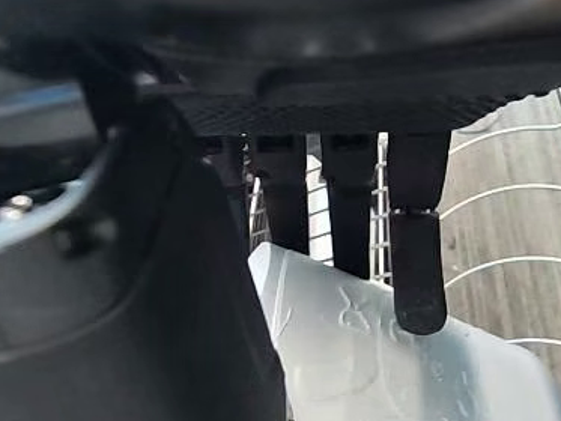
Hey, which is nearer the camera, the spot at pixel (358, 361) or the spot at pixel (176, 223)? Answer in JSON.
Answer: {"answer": "spot at pixel (176, 223)"}
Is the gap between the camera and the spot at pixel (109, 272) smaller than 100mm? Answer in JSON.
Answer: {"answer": true}
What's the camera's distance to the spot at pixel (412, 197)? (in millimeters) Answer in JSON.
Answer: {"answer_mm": 135}
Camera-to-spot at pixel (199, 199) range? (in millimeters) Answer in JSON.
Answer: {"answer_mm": 69}
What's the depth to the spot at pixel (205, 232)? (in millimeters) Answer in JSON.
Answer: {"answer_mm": 69}
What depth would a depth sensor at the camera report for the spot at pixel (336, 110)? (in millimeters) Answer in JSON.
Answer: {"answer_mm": 80}
